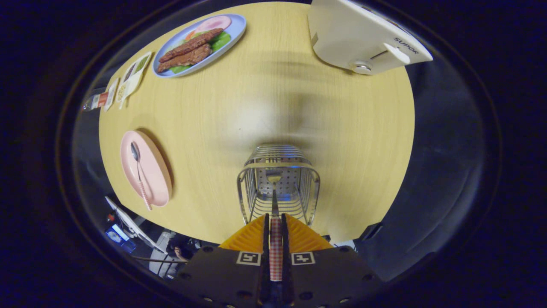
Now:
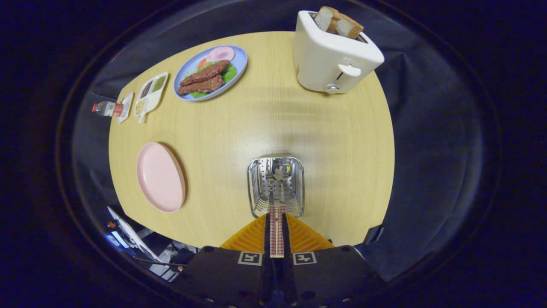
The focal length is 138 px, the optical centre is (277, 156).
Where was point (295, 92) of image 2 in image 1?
[309, 63]
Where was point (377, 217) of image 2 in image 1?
[379, 214]
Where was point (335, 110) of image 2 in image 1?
[358, 92]
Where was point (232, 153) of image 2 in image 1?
[221, 140]
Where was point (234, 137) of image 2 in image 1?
[223, 118]
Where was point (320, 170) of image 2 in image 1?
[331, 165]
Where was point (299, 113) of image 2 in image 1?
[313, 91]
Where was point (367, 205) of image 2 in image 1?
[372, 204]
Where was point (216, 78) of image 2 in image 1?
[201, 48]
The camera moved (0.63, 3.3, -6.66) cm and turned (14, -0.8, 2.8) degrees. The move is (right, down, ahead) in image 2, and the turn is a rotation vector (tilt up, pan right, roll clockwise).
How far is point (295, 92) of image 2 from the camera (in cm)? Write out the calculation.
Match in image 1: (309, 63)
Lens distortion: too large to triangulate
Depth by eye ≈ 26.6 cm
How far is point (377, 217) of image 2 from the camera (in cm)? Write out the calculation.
Match in image 1: (379, 214)
Lens distortion: too large to triangulate
Depth by eye ≈ 29.1 cm
